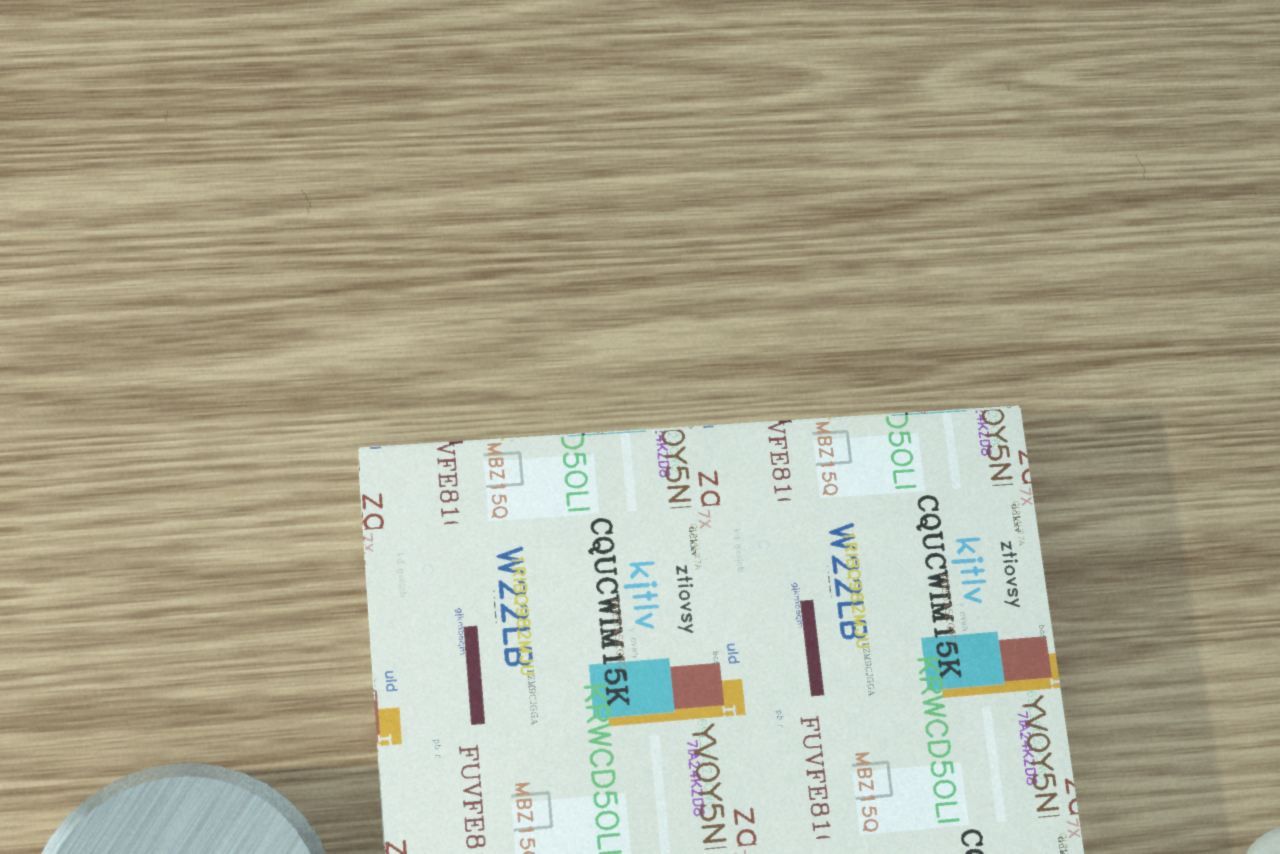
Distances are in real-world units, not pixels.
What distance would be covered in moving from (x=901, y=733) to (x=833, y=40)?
23.4cm

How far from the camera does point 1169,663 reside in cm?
65.0

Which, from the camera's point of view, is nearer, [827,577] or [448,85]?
[827,577]

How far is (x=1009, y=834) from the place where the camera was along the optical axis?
60.4 centimetres

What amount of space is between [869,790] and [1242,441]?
0.178m

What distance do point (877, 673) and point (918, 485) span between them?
0.059 meters

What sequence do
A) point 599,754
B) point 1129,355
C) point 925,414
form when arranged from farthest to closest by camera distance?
point 1129,355 > point 925,414 > point 599,754

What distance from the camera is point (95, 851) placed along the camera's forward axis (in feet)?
1.837

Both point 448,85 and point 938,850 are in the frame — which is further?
point 448,85

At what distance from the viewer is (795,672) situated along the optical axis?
60.7 centimetres

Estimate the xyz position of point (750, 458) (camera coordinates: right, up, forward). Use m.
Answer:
(0.033, -0.010, 0.621)

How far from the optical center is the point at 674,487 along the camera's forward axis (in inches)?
24.25

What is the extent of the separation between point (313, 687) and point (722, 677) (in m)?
0.122

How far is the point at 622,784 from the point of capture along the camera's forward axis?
593 mm

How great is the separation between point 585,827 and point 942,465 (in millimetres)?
155

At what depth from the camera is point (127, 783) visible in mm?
567

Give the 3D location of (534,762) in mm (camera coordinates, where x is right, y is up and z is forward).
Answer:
(-30, -96, 591)

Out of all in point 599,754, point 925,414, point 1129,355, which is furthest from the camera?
point 1129,355

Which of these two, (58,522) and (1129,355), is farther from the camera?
(1129,355)

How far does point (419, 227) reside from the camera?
652 millimetres

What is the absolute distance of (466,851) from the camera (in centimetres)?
58.3

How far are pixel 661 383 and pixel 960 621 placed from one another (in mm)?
119

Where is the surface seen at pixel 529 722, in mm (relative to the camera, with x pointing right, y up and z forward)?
(-32, -85, 594)
